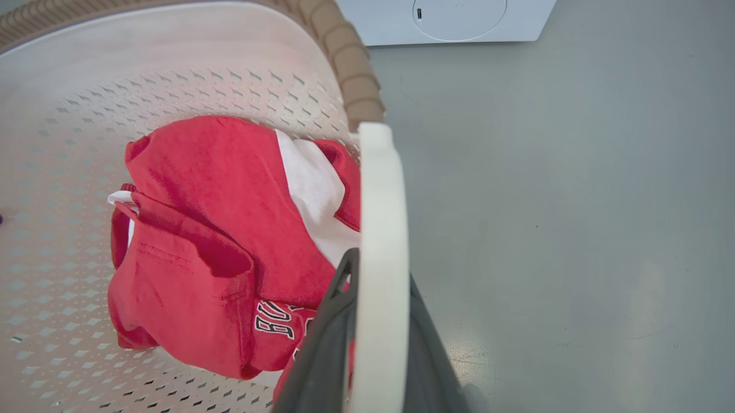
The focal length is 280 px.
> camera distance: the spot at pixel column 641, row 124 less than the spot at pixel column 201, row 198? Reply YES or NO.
NO
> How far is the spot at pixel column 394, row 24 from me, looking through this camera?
That's 0.342 metres.
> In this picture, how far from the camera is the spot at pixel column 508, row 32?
Around 0.324 metres.
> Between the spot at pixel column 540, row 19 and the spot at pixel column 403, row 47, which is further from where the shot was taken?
The spot at pixel column 403, row 47 is further.
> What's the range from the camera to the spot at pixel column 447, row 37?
It's about 0.351 metres away.
